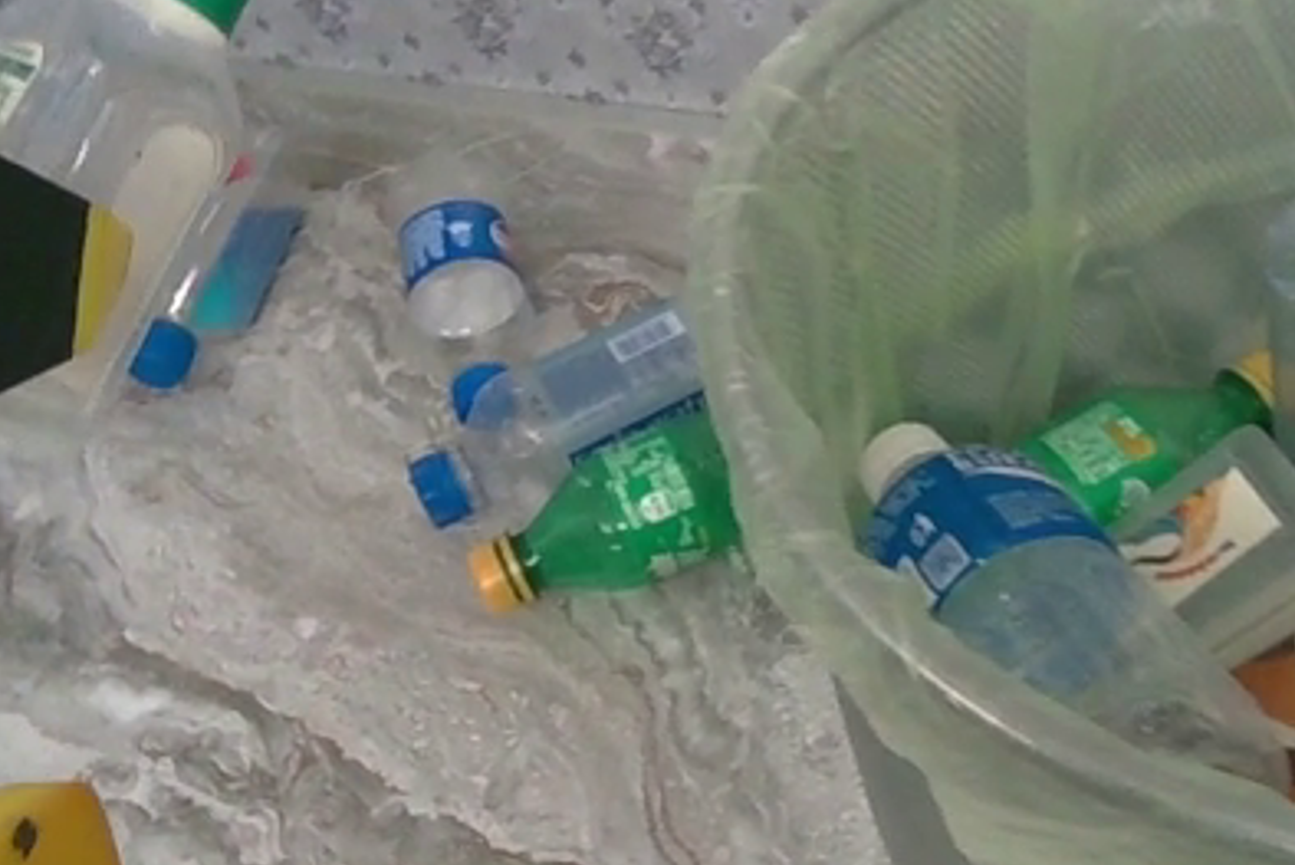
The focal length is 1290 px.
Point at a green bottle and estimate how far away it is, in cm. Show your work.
Position in the image: (639, 511)
Edges: (576, 461), (626, 586)
Size in pixels = √((626 - 576)² + (586 - 461)²) = 135 px
Physical size ≈ 5.5 cm
Depth = focal length × physical size / size in pixels = 1290 × 5.5 / 135 = 52.6 cm
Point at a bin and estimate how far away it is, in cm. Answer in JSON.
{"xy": [997, 185], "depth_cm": 38.2}
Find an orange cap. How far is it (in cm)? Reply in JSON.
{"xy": [501, 577], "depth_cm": 52.1}
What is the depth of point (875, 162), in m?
0.34
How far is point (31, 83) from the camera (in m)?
0.31
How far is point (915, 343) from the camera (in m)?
0.41
